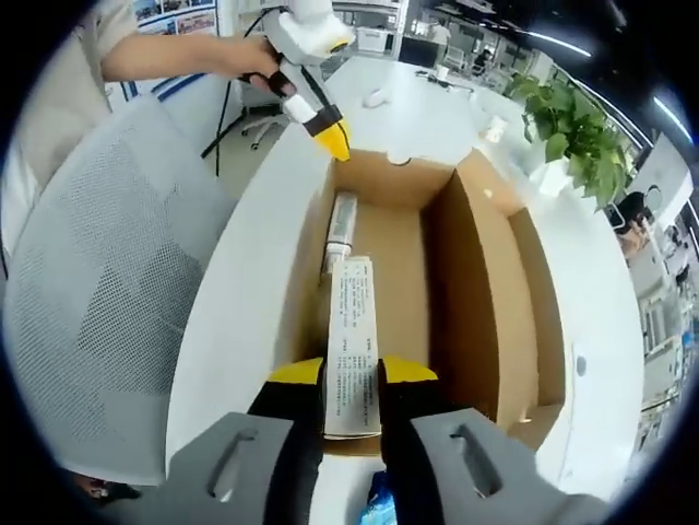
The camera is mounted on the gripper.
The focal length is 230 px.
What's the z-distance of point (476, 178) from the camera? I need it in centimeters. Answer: Maybe 26.7 cm.
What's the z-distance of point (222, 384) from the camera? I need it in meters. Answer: 0.189 m or so.
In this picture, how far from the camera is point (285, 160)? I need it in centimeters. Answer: Depth: 37.2 cm.
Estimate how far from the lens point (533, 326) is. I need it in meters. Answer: About 0.227 m from the camera.
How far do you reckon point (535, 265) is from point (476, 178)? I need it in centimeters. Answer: Estimated: 15.2 cm.
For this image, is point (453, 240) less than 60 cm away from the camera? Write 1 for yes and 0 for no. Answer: 1
